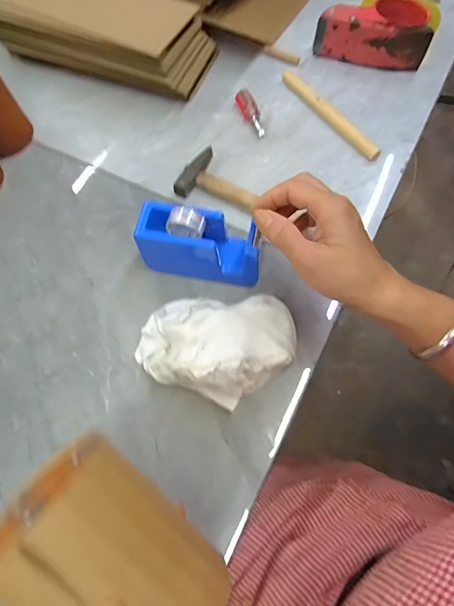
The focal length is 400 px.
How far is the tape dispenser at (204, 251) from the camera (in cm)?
41.2
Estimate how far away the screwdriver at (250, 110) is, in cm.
53.1
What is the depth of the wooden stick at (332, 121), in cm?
52.7
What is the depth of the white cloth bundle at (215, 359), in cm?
39.6
